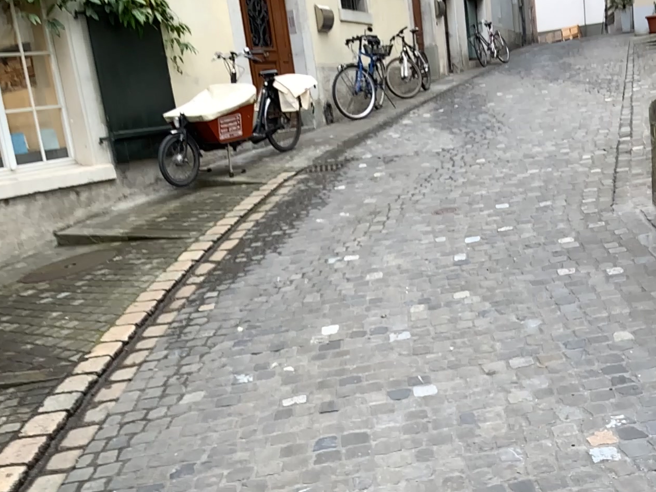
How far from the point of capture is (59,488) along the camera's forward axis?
10.3 ft

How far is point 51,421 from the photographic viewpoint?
3.67 m

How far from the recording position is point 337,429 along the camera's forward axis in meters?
3.16

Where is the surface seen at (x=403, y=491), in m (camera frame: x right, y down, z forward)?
(0.24, 0.79, 2.66)

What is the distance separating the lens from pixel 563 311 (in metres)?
3.80

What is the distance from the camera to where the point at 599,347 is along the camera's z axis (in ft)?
11.1

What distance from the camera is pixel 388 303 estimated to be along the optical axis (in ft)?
14.2

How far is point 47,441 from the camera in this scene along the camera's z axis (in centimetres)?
351

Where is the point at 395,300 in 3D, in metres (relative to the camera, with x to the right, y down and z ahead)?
(0.36, 0.28, 4.37)

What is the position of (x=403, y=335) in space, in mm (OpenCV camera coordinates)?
(356, 420, 3904)

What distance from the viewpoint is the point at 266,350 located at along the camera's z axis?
4.06 metres

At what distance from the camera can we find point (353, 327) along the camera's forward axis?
13.5ft
